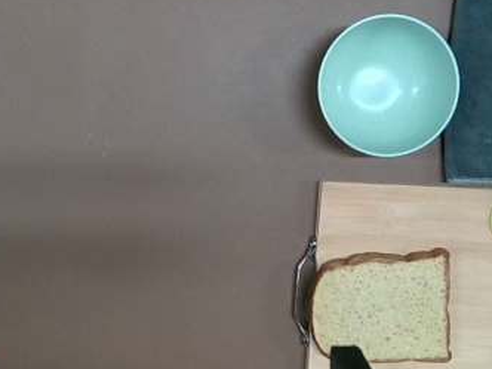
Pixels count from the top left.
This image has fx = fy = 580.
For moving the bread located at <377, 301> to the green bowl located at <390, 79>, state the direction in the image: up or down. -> up
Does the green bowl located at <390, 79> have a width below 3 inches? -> no
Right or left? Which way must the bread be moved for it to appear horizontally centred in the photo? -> left
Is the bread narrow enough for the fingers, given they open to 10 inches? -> yes
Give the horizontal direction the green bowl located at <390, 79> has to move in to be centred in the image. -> left
